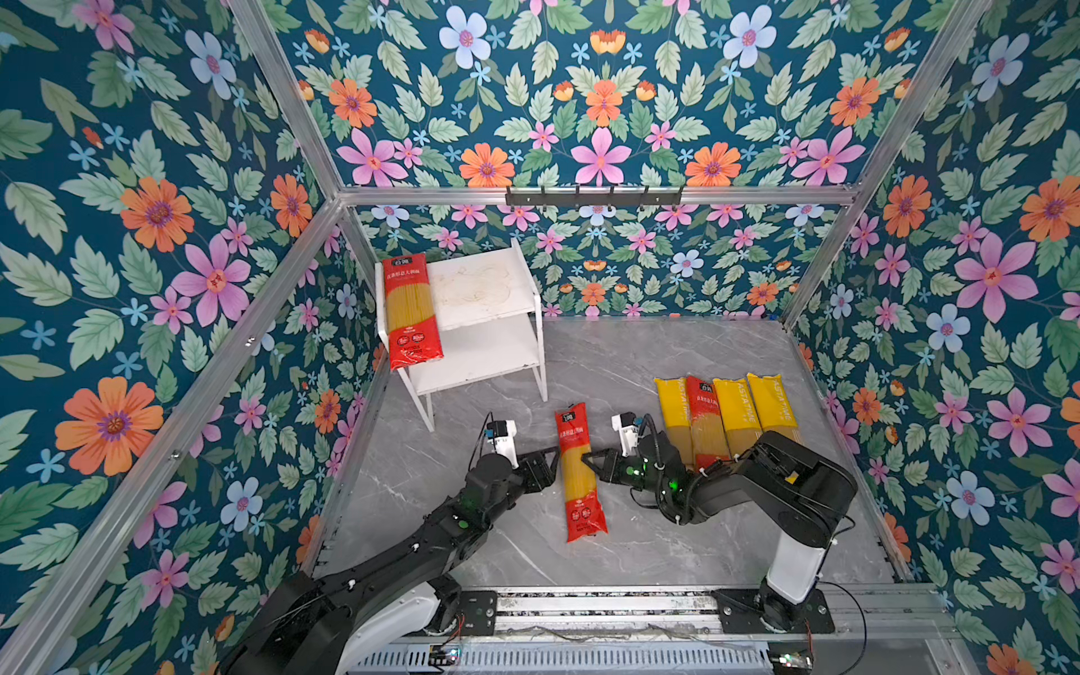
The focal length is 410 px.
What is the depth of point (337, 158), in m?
0.903
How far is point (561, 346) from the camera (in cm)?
116.9
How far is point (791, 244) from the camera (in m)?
1.070
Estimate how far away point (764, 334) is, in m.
1.203
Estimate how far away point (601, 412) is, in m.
1.030
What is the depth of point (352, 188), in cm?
95.2
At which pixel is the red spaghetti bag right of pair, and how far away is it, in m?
(413, 330), 0.721 m
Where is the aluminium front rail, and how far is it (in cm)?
(694, 613), 76.6 cm
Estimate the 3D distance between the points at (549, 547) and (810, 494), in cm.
52.2
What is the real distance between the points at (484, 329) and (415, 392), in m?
0.234
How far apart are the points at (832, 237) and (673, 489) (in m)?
0.761
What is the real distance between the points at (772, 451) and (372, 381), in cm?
102.1
